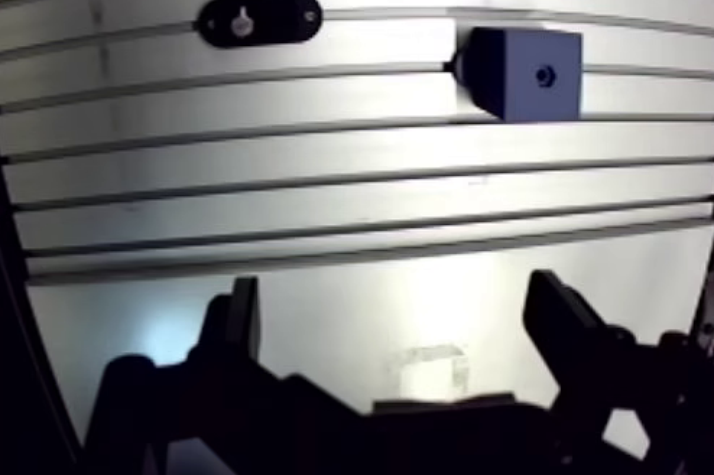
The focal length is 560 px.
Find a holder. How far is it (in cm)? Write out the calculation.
Pixel: (257, 20)
Edges: (192, 25), (322, 14)
Span in pixels = √((322 − 192)² + (25 − 14)²) = 130 px
Physical span ≈ 10.9 cm
Distance = focal length × physical span / span in pixels = 560 × 10.9 / 130 = 47.0 cm
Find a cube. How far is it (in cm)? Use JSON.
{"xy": [528, 74], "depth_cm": 40.9}
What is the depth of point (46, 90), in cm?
46.1
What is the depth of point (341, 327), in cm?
55.3
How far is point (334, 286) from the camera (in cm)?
53.4
